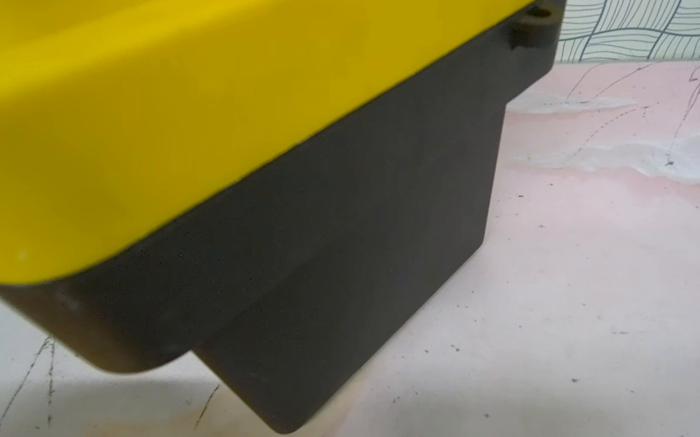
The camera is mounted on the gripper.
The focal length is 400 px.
is the camera less than 20 centimeters away from the yellow lid at [312, 78]
Write 1 for yes and 0 for no. 1
What depth would a depth sensor at the camera report for the point at [349, 55]? 8.4 centimeters
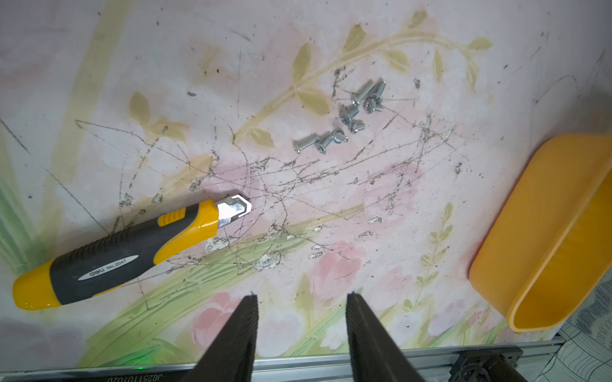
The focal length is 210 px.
is the camera less than 8 centimeters away from the loose screws at [344, 115]
Write 1 for yes and 0 for no. 0
What depth would a depth sensor at the camera report for the point at [171, 102]? 14.5 centimeters
